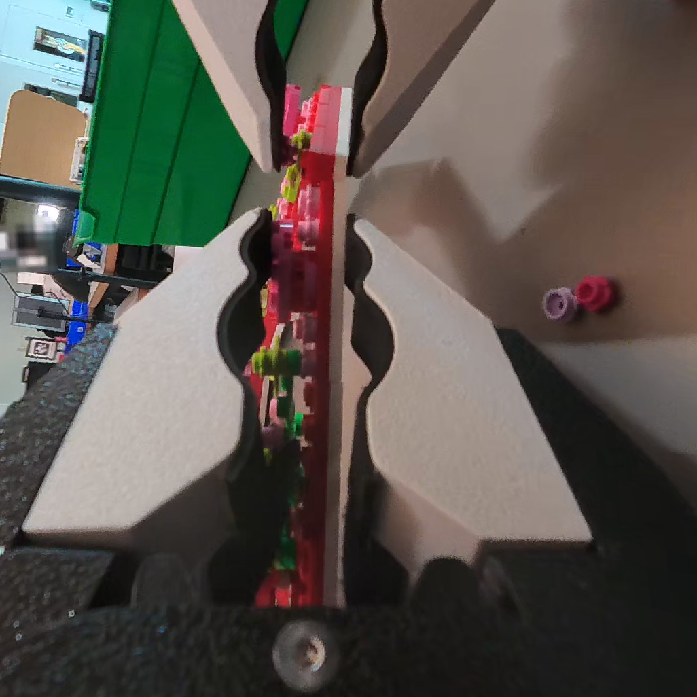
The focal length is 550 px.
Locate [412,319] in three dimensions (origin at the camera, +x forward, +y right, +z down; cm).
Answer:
(9.8, 1.1, -0.6)

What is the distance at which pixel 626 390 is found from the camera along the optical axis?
0.114 m

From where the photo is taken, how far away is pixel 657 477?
0.077 meters

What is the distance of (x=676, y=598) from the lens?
0.066 meters

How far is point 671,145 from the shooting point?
107 mm

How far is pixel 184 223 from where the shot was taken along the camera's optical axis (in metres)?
0.377

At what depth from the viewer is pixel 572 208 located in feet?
0.414

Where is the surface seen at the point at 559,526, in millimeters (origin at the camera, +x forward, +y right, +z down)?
(71, 24, 20)

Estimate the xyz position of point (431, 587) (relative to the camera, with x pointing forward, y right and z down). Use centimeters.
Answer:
(6.3, 0.8, 2.4)

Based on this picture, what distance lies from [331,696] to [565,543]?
3.2 cm

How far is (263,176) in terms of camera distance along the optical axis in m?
0.328

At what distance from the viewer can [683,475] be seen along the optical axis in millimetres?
104

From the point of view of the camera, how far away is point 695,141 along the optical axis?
103 millimetres
